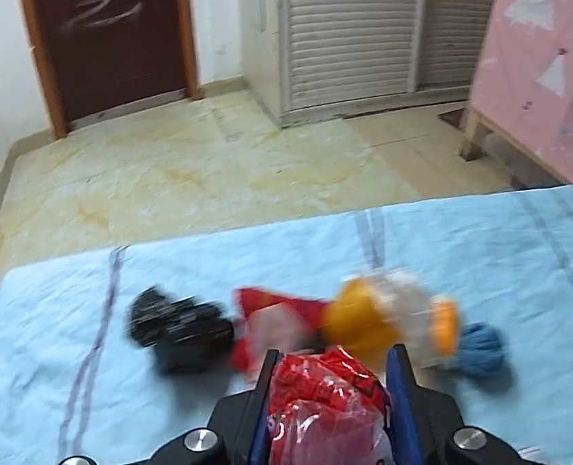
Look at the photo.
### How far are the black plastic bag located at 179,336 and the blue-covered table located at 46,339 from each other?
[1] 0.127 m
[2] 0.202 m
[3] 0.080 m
[1] 0.127 m

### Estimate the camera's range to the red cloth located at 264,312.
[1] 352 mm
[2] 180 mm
[2] 180 mm

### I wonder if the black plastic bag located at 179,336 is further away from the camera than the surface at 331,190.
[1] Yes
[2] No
[2] No

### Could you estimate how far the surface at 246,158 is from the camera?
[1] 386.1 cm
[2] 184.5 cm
[2] 184.5 cm

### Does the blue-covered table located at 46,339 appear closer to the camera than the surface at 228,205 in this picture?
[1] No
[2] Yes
[2] Yes

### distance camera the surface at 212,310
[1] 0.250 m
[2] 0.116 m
[1] 0.250 m

